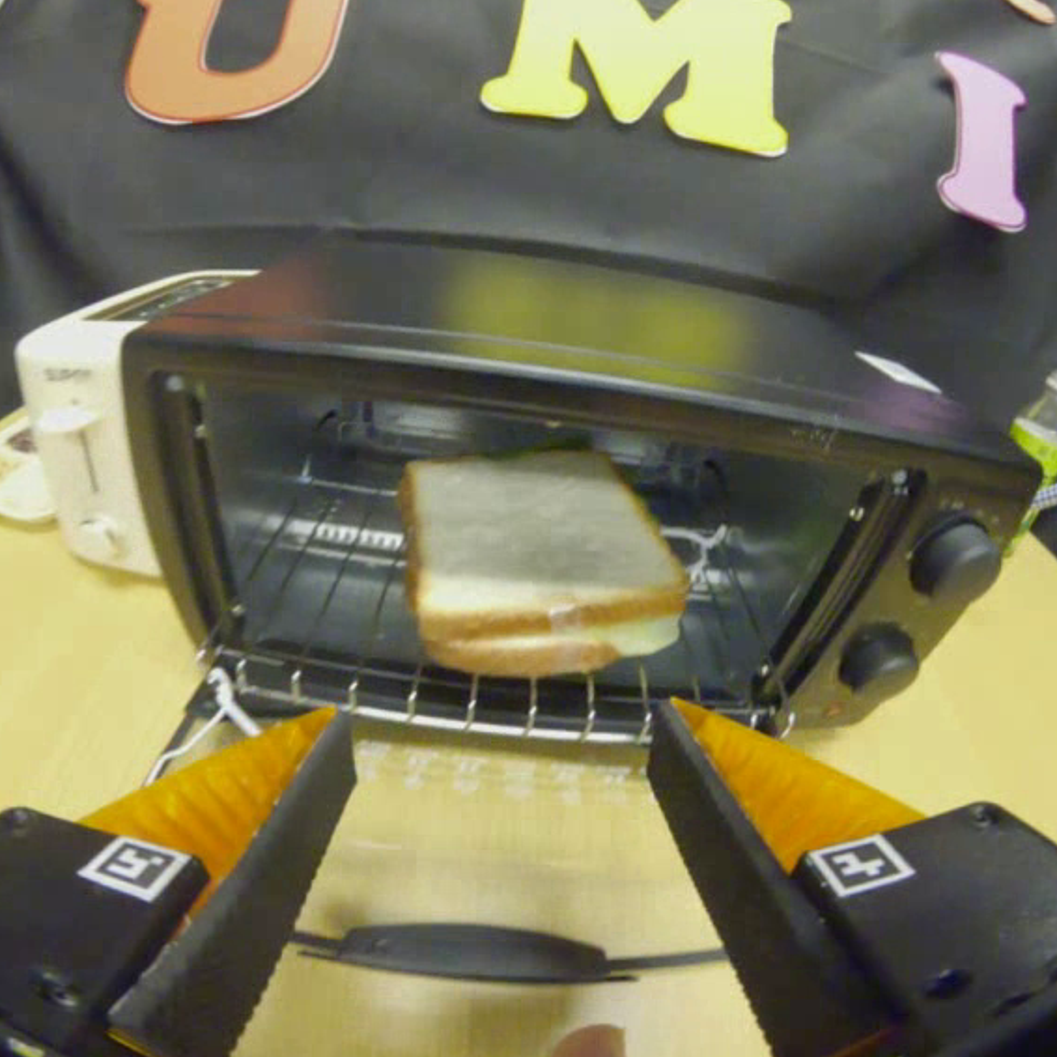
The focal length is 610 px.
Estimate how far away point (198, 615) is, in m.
0.218
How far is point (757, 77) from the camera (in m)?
0.475
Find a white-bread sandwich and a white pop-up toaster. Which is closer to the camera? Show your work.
White-bread sandwich: at (536, 561), depth ≈ 21.3 cm
White pop-up toaster: at (90, 449), depth ≈ 25.2 cm
Depths: 21.3 < 25.2
Answer: white-bread sandwich
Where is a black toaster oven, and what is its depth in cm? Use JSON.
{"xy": [587, 421], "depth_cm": 16.1}
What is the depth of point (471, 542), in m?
0.220
